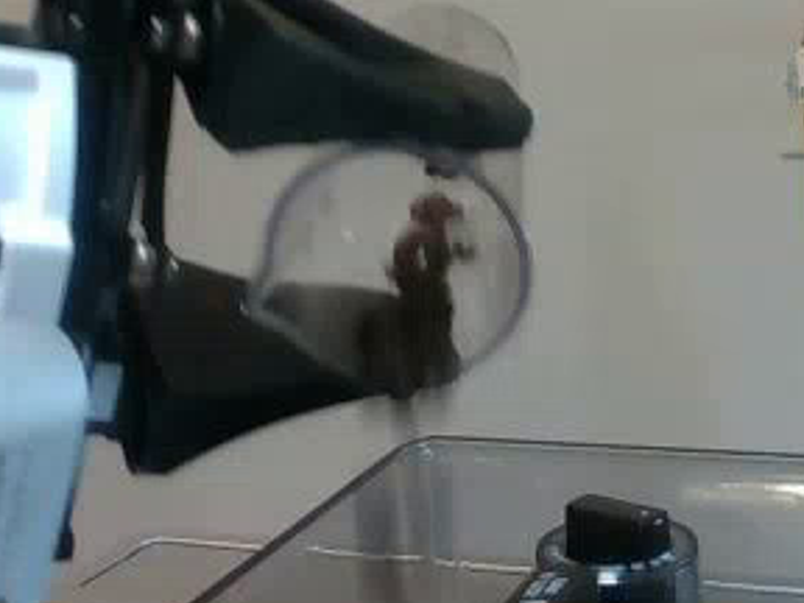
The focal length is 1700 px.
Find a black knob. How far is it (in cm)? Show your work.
Location: (609, 531)
Edge pixels: (565, 530), (671, 530)
Span in the image = 671 - 565 = 106 px
True span ~ 2.2 cm
Distance from the camera = focal length * true span / span in the image = 1700 * 2.2 / 106 = 35.3 cm
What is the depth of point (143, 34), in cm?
30.7
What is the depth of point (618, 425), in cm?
121.0
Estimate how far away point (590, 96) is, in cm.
114.5
